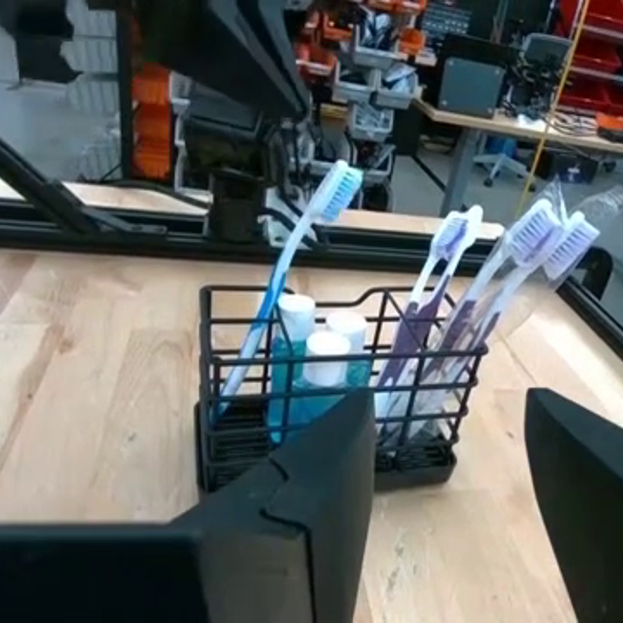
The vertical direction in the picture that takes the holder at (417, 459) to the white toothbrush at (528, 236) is up.
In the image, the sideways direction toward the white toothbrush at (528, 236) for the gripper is right.
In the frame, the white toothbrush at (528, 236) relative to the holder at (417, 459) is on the right.
